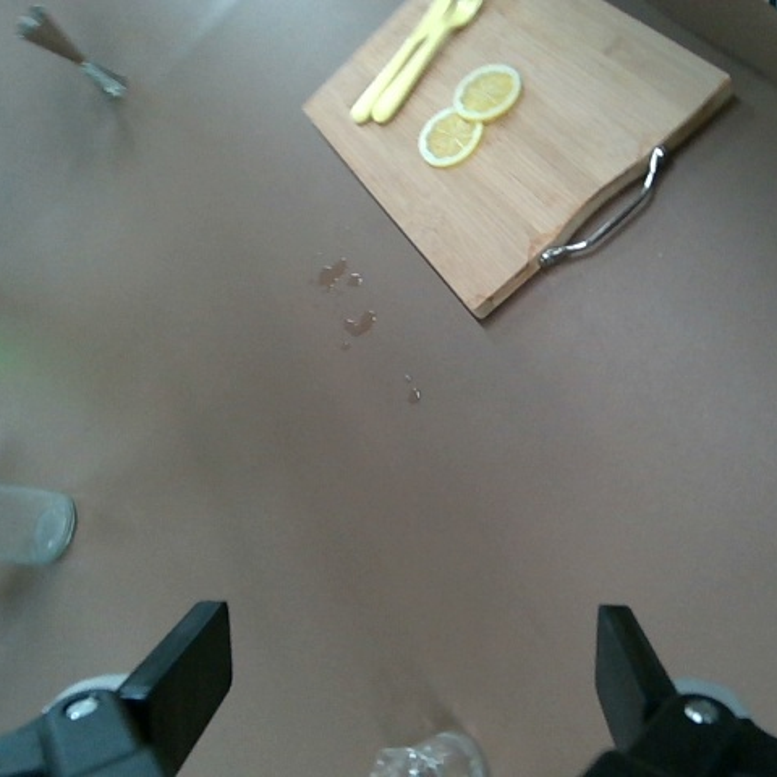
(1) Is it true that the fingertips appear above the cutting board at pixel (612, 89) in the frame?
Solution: No.
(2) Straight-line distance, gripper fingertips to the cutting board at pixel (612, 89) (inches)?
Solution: About 16.8 inches.
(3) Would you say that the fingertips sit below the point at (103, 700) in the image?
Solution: No.
